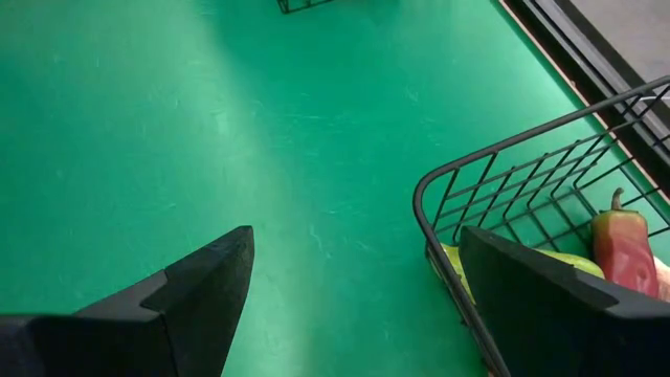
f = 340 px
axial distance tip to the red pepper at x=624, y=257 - 11.8 cm
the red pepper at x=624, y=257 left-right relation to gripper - Right
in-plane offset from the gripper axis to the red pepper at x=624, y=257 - Right by 20.2 cm, down by 7.9 cm
